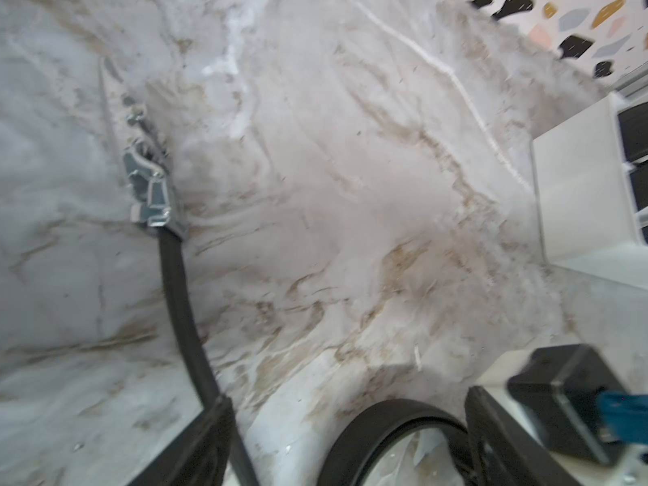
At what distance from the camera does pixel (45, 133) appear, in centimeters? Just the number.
15.9
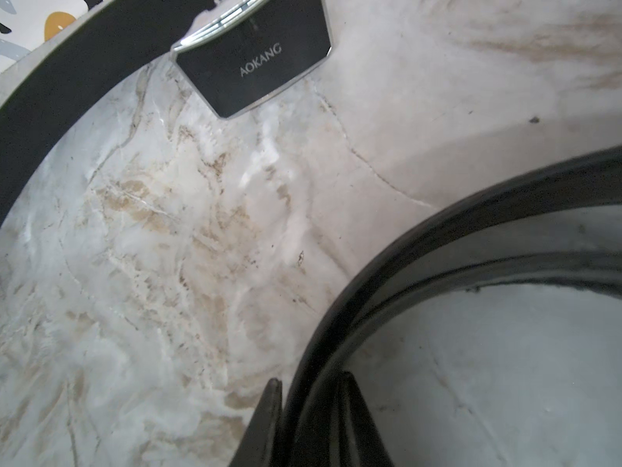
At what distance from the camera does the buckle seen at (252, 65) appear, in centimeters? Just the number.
11.7
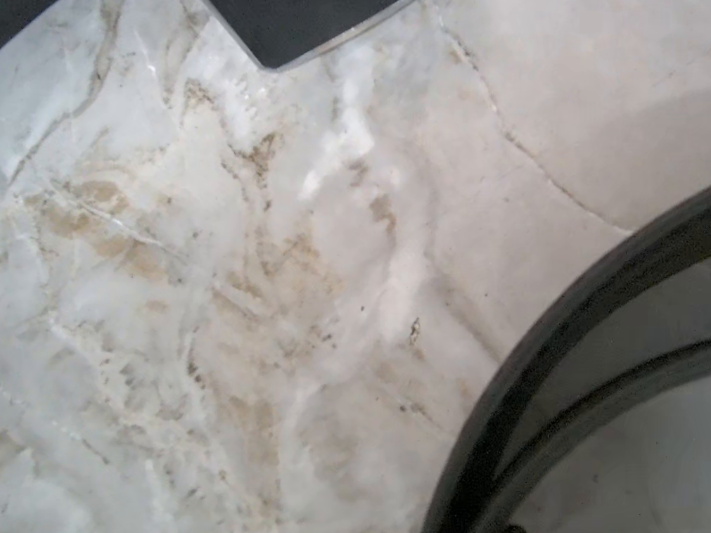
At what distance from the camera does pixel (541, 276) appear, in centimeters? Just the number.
9.7
